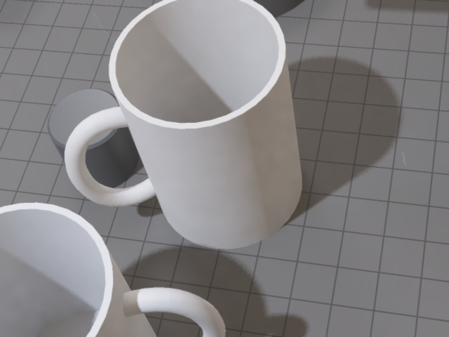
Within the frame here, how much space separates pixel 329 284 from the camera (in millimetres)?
436

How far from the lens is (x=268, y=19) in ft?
1.281

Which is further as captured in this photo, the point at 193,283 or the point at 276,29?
the point at 193,283

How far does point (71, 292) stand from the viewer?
423 millimetres

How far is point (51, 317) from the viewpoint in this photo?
0.437m

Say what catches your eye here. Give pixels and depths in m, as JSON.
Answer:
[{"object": "mug", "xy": [195, 81], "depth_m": 0.457}]

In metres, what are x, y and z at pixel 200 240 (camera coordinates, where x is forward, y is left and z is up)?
(0.454, 0.013, -0.039)

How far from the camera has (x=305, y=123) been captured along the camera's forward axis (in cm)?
49.4

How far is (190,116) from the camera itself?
18.82 inches

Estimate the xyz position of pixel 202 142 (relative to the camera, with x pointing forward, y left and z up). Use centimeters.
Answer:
(37.1, 1.0, 1.1)

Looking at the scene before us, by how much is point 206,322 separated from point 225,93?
157 millimetres

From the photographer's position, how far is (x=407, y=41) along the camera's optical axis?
516 millimetres

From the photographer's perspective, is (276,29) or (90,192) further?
(90,192)

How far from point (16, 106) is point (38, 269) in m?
0.167

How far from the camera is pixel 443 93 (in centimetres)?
49.1

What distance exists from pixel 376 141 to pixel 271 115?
119mm

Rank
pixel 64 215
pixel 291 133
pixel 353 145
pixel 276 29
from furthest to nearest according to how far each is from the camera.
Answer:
pixel 353 145 → pixel 291 133 → pixel 276 29 → pixel 64 215

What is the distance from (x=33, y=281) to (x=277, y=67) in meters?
0.156
